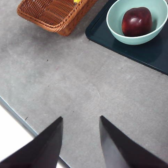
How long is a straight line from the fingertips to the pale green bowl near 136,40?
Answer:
241 mm
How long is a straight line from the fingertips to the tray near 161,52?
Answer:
285 mm
